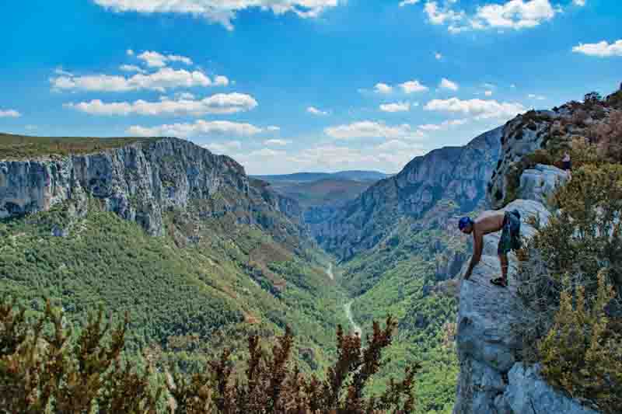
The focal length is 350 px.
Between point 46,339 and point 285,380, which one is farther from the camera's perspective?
point 285,380

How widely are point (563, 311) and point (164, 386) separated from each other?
9.47 metres

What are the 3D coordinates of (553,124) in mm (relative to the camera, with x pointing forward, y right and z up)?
(33594, 23072, 7851)

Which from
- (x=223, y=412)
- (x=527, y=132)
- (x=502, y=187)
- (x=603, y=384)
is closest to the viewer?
(x=603, y=384)

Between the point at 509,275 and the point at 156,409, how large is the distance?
10081 millimetres

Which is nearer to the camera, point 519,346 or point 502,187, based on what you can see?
point 519,346

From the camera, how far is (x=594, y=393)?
18.8 ft

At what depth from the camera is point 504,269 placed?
30.5 feet

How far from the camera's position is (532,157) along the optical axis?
23969 mm

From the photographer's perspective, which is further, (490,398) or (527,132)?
(527,132)

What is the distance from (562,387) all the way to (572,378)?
31 centimetres

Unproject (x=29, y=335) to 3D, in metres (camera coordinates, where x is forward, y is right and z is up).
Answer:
(7.73, -6.16, -2.81)

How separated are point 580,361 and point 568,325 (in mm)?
580

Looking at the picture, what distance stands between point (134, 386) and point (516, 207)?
15067 mm

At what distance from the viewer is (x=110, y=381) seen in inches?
317

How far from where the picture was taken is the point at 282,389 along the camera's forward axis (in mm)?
9430

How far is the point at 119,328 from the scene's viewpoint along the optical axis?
8078mm

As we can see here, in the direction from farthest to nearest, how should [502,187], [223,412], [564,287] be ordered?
1. [502,187]
2. [223,412]
3. [564,287]

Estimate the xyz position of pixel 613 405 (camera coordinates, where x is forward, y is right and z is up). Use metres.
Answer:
(5.49, 4.70, -3.09)

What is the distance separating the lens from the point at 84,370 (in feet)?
23.7

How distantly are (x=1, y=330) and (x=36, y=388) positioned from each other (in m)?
1.42

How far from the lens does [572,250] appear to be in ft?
25.7

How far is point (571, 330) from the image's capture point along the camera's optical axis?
6035 millimetres
